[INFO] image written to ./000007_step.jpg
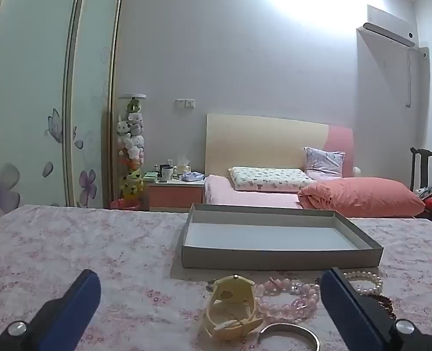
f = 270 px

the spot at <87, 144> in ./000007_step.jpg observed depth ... 1.80 m
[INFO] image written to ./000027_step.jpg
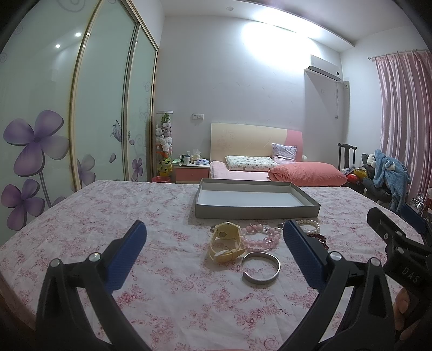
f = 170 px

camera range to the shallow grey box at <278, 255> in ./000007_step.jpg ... 0.36 m
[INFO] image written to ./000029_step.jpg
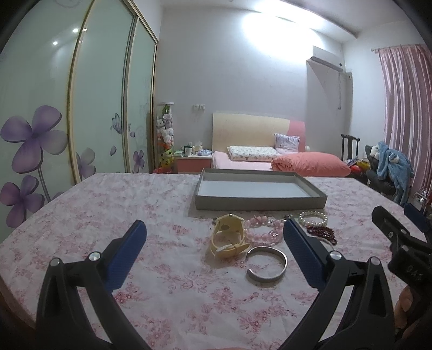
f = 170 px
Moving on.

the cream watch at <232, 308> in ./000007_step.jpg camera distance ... 0.28 m
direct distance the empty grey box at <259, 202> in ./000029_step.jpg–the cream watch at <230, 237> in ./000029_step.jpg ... 0.11 m
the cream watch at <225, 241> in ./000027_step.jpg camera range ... 0.29 m
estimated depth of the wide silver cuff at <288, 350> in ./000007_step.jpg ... 0.21 m
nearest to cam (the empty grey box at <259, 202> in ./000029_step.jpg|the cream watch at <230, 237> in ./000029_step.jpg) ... The cream watch
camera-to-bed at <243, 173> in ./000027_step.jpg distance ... 1.89 m
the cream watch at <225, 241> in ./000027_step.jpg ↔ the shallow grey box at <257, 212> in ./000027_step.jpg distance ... 0.11 m
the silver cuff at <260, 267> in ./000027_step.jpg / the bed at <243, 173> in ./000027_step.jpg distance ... 1.69 m
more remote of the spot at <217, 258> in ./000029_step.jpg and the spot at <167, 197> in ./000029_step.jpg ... The spot at <167, 197> in ./000029_step.jpg
